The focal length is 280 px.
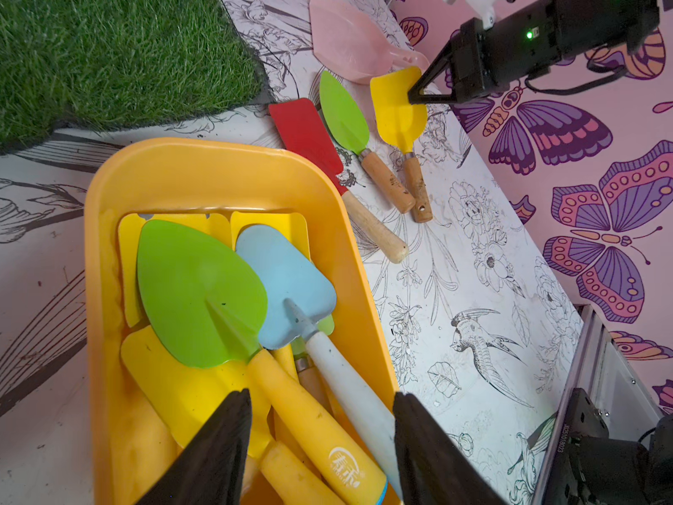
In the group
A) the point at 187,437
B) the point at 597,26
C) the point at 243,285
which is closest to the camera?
the point at 187,437

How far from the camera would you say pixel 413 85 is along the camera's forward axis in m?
0.362

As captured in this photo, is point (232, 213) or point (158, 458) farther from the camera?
point (232, 213)

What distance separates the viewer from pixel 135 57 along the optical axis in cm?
21.4

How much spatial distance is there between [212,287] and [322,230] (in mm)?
95

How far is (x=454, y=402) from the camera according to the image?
30.5 centimetres

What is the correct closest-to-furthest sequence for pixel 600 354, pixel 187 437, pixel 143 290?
pixel 187 437
pixel 143 290
pixel 600 354

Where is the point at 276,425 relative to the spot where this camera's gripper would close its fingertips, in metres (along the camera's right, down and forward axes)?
(-0.034, 0.051, 0.079)

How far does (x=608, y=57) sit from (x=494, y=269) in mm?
333

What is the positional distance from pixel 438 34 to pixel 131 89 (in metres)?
0.576

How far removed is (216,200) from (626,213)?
61.8 cm

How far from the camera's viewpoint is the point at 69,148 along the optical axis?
19.2 cm

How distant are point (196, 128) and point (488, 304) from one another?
0.402 metres

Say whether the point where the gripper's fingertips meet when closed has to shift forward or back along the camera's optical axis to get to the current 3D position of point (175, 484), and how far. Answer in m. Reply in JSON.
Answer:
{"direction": "back", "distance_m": 0.037}

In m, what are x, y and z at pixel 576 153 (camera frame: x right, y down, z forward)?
(0.402, -0.157, 0.492)

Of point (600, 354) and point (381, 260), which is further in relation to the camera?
point (600, 354)

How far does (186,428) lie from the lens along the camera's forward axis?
0.499 ft

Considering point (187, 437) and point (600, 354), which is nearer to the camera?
point (187, 437)

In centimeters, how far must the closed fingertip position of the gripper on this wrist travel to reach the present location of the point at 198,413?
10.5

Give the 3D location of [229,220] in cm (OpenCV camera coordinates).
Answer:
(-8.7, -2.4, 22.4)

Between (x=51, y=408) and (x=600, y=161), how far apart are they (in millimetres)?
702

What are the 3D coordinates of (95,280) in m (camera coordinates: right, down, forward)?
(-0.112, 0.012, 0.127)

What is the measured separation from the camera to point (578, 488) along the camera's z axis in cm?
34.5

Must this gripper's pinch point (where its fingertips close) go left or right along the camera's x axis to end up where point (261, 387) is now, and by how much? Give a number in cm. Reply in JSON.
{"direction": "left", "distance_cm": 4.3}

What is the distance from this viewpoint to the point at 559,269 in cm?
57.2

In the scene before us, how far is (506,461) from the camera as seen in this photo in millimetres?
315

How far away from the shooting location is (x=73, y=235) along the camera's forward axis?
0.583 ft
